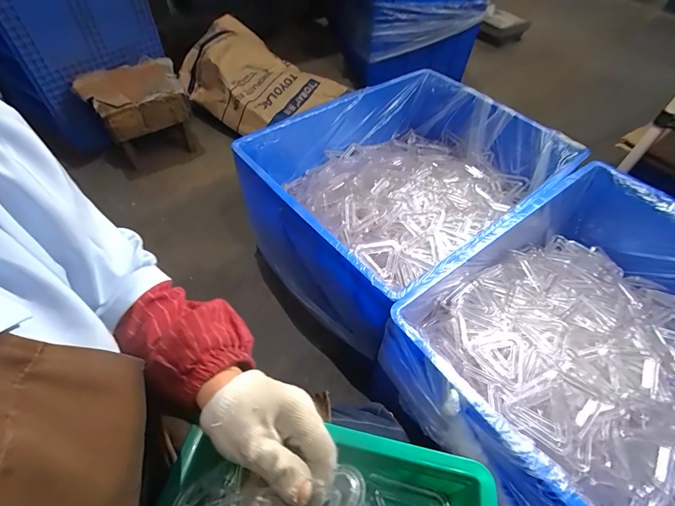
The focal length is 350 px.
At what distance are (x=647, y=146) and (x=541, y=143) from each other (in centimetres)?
22.5

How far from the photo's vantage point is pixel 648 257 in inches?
32.88

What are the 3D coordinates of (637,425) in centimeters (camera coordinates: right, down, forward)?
(50.2, 28.8, 58.2)

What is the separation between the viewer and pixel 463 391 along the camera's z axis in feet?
1.592

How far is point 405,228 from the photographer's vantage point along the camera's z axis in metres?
0.805

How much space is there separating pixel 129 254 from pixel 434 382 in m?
0.424

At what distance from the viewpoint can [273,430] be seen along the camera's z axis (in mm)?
250

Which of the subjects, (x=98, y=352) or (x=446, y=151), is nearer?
(x=98, y=352)

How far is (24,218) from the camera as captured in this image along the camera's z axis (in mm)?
202

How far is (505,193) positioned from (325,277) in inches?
24.76

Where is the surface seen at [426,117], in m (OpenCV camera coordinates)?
(0.313, -0.480, 1.228)

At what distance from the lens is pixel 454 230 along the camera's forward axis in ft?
2.486

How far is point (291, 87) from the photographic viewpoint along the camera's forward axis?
162.9 centimetres

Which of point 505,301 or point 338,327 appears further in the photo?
point 338,327

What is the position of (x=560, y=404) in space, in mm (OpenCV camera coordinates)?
(336, 228, 525)

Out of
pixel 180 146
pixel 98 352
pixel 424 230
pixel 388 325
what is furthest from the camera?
pixel 180 146

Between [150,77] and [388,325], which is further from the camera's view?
[150,77]

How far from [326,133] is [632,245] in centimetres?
85.1

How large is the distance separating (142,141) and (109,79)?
0.256 metres

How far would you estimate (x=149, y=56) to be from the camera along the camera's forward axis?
1.461 meters

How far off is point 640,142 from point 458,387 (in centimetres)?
80.2

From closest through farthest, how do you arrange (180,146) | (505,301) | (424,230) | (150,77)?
1. (505,301)
2. (424,230)
3. (150,77)
4. (180,146)

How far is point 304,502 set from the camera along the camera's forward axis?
0.225m
